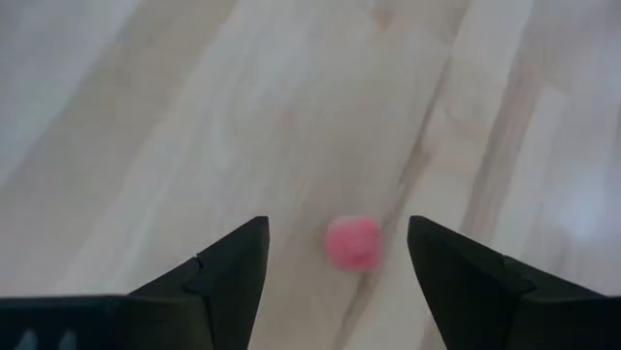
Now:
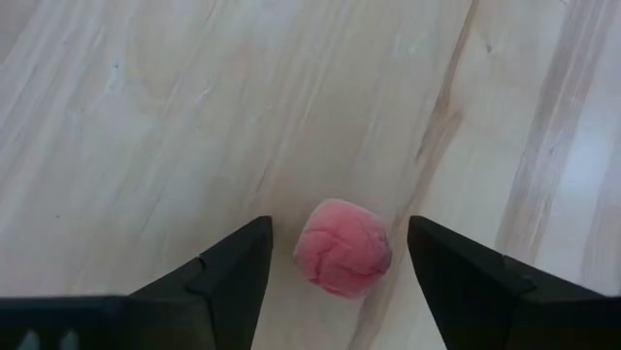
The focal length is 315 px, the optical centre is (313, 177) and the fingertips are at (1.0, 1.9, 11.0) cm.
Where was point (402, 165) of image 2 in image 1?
[388, 188]
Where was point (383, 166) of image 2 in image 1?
[376, 188]
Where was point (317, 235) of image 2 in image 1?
[335, 237]
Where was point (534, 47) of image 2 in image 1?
[480, 113]
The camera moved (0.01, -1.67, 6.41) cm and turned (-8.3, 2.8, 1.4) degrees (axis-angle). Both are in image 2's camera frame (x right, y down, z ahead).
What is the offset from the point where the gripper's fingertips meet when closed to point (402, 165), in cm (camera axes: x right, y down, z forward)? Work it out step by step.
Match in image 1: (388, 188)
Lens distortion: small
Without the rotation = (388, 188) rotated by (8.3, -2.8, -1.4) degrees = (372, 141)
Parallax in x = 372 − 402 = -30 px
Pixels from centre = 372 − 313 = 59 px
Depth = (focal length × move right − pixels from centre × move ahead) / parallax = (315 × 0.01 − 59 × 6.41) / (-30) = (3.15 − 378.19) / (-30) = -375.04 / (-30) = 12.5 cm
Right of the camera = (x − centre x) × depth / focal length = (402 − 313) × 12.5 / 315 = 3.5 cm
Down from the camera = (y − centre y) × depth / focal length = (165 − 177) × 12.5 / 315 = -0.5 cm
From the fingertips = (right, down, depth) − fingertips = (3.5, -0.5, 12.5) − (1.0, 1.9, 11.0) = (2.5, -2.4, 1.5) cm
Between the fingers? no
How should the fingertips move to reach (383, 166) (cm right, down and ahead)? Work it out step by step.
Match in image 1: (376, 188)
Lens distortion: small
Without the rotation = (376, 188) rotated by (8.3, -2.8, -1.4) degrees = (360, 141)
Parallax in y = 141 − 166 = -25 px
Pixels from centre = 141 − 177 = -36 px
Depth = (focal length × move down − pixels from centre × move ahead) / parallax = (315 × (-1.67) − (-36) × 6.41) / (-25) = (-526.05 − (-230.76)) / (-25) = -295.29 / (-25) = 11.8 cm
Right of the camera = (x − centre x) × depth / focal length = (383 − 313) × 11.8 / 315 = 2.6 cm
Down from the camera = (y − centre y) × depth / focal length = (166 − 177) × 11.8 / 315 = -0.4 cm
From the fingertips = (right, down, depth) − fingertips = (2.6, -0.4, 11.8) − (1.0, 1.9, 11.0) = (1.6, -2.3, 0.8) cm
Between the fingers? no
